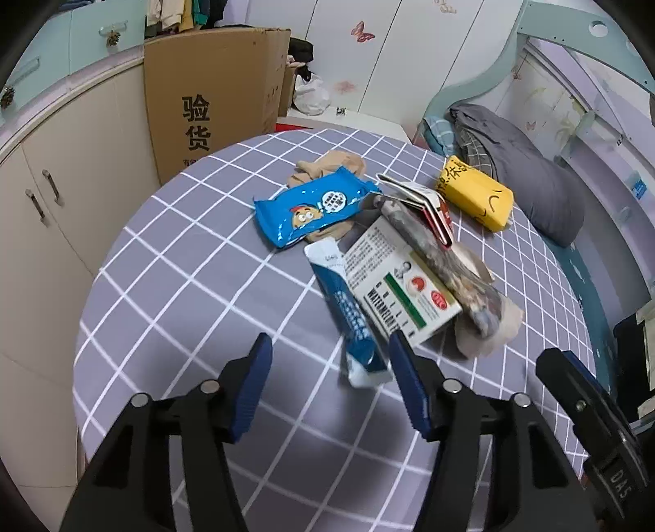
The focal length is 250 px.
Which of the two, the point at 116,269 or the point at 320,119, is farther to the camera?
the point at 320,119

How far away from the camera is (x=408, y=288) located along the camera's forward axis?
0.15m

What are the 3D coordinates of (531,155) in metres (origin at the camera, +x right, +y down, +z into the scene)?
(0.988, -0.577, 0.830)

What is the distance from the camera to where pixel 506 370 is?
165 millimetres

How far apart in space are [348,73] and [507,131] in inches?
38.43

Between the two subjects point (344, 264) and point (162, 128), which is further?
point (162, 128)

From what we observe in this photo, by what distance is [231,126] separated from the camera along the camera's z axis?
727mm

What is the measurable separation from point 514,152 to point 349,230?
1200mm

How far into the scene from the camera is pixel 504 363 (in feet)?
0.56

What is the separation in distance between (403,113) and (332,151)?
4.579ft

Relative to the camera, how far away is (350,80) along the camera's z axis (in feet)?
3.74

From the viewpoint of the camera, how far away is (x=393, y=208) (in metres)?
0.16

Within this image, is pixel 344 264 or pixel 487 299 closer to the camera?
pixel 487 299

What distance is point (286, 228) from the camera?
0.18m

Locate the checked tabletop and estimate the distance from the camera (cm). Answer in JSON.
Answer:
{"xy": [184, 287], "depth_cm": 14.9}

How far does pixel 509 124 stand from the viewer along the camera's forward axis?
1.06 meters

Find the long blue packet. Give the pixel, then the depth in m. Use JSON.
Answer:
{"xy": [350, 311], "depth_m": 0.153}

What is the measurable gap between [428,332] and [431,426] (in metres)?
0.08

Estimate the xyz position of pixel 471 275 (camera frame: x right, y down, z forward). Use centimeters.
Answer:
(9.1, 0.2, 14.4)
